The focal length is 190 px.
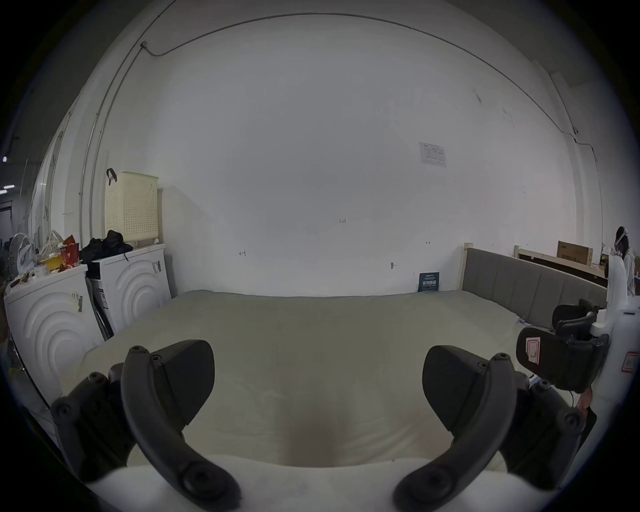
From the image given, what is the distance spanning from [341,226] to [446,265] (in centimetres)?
83.0

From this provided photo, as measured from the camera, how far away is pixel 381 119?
1.006 metres

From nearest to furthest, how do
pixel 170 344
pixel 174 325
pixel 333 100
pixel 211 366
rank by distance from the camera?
pixel 211 366 → pixel 170 344 → pixel 174 325 → pixel 333 100

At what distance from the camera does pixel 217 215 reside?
1.101 m

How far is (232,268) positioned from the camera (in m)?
1.160

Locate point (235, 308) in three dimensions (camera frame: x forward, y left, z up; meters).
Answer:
(0.927, 0.460, -0.279)

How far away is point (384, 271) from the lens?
1.183m

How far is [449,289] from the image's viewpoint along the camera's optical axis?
1.220m

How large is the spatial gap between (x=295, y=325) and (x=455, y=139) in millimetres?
1677

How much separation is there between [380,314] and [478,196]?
1.228 m

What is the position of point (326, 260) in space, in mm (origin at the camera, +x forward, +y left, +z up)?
(1162, -38, -22)

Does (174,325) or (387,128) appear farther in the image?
(387,128)

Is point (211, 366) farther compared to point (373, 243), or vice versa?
point (373, 243)

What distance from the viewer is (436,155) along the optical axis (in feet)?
3.441

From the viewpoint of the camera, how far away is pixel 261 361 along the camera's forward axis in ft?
1.777

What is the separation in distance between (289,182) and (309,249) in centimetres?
42.9

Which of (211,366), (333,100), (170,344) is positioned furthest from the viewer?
(333,100)

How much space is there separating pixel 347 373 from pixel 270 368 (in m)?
0.237

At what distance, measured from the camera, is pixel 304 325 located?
791mm

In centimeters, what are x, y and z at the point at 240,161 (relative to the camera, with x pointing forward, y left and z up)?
(104.5, 51.1, 61.2)

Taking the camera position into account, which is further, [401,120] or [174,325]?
[401,120]

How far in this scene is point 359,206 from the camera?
111.0 centimetres

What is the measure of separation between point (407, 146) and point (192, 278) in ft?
5.773
